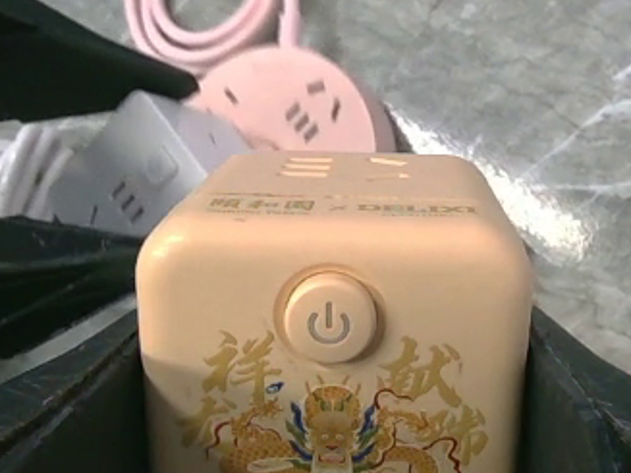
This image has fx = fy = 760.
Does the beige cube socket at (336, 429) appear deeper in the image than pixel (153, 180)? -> No.
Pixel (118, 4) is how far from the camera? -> Maybe 42.0 centimeters.
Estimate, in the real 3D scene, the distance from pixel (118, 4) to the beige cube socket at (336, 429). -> That's roughly 36.5 centimeters.
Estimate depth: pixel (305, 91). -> That's 31.8 centimeters.
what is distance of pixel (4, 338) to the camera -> I'd estimate 24.9 centimeters.
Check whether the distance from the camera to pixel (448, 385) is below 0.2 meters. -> Yes.
